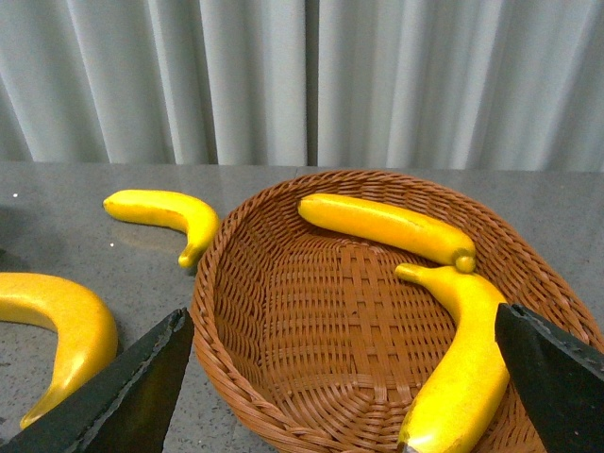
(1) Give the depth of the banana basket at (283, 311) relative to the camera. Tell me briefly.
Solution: Close to 0.311 meters.
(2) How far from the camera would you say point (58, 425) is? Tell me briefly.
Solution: 0.062 meters or so.
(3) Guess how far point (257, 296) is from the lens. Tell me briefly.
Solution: Estimated at 0.318 meters.
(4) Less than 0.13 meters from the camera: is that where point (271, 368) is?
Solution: no
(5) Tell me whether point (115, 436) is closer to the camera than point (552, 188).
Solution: yes
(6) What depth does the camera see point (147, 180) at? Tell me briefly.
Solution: It's about 0.586 meters away.
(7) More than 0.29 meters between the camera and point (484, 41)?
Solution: yes
